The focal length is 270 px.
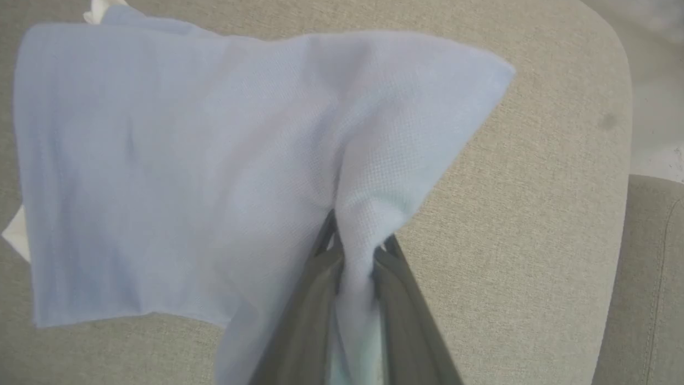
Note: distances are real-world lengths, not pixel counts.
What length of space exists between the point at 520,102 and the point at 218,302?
10.81 inches

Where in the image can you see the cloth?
(487, 70)

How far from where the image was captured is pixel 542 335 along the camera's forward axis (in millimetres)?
225

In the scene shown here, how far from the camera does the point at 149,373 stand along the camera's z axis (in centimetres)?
16.8

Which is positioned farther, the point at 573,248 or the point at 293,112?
the point at 573,248

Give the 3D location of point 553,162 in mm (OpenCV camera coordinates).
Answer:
(188, -27, 234)

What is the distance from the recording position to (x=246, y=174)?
0.13m

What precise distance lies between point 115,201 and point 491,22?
12.43 inches

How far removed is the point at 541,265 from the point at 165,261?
0.28 meters

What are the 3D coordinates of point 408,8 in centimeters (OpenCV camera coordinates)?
(5.5, -15.2, 21.9)

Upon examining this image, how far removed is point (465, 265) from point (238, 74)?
205mm

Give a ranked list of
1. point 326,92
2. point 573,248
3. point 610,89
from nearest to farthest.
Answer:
point 326,92, point 573,248, point 610,89

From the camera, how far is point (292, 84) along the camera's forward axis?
0.470ft

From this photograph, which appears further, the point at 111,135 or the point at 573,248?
the point at 573,248

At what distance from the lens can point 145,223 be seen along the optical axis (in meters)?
0.15

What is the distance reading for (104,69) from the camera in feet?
0.48

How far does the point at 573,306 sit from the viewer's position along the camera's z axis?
0.763 feet

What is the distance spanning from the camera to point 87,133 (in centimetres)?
14.5
